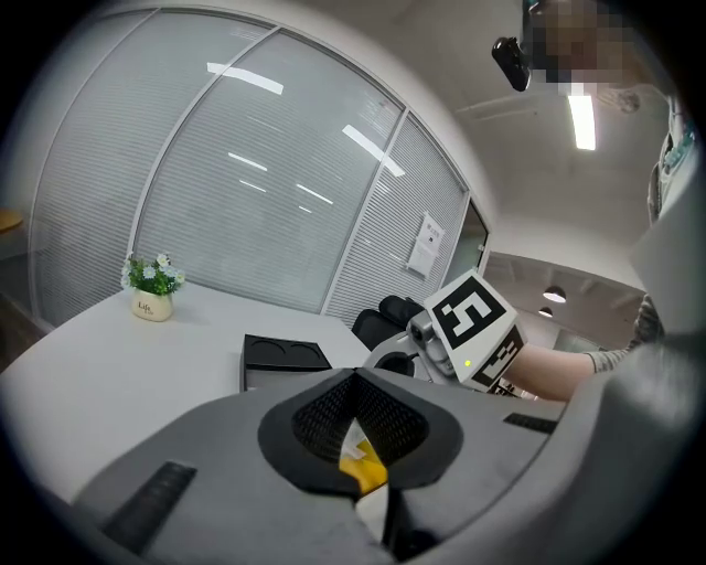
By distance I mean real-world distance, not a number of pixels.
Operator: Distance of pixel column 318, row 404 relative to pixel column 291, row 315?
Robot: approx. 82.1 centimeters
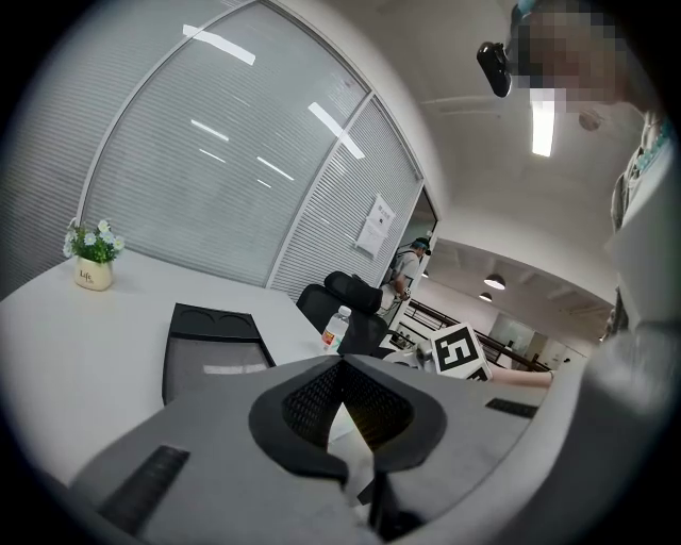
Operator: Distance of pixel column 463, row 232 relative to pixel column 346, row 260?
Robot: approx. 217.9 centimeters
